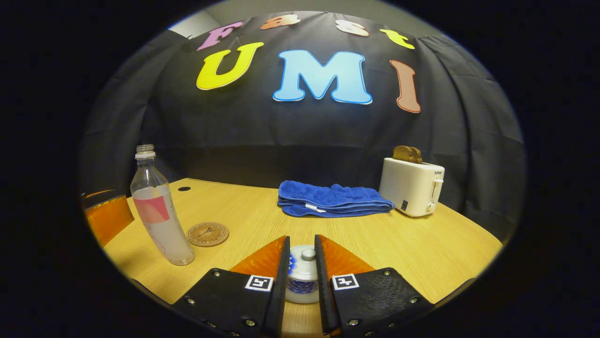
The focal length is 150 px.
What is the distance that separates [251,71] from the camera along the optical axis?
493 millimetres

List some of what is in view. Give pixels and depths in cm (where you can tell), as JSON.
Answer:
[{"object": "round cork coaster", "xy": [208, 234], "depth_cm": 22.7}, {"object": "teapot lid", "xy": [304, 265], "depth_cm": 10.7}, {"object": "bottle", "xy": [157, 211]}, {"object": "white toaster", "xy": [412, 188], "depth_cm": 32.3}, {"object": "folded blue towel", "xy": [333, 199], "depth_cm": 41.2}]

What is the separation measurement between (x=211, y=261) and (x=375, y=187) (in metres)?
0.610

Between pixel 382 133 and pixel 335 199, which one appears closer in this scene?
pixel 335 199

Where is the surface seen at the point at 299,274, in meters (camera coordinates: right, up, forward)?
(-0.001, -0.095, 0.098)

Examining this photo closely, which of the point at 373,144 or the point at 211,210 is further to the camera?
the point at 373,144

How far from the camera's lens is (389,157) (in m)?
0.541

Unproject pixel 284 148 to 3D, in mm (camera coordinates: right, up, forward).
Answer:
(-61, 107, 555)

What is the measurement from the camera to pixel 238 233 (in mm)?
254

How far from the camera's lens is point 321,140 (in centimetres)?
54.1

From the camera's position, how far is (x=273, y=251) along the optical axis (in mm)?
110

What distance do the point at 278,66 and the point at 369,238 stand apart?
75.1cm

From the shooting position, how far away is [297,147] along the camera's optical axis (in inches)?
21.71

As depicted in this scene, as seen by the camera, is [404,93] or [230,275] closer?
[230,275]

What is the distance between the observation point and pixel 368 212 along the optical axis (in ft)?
1.203

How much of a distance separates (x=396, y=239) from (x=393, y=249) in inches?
1.56

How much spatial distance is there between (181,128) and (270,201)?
60.3cm

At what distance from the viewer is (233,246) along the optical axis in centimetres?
21.0
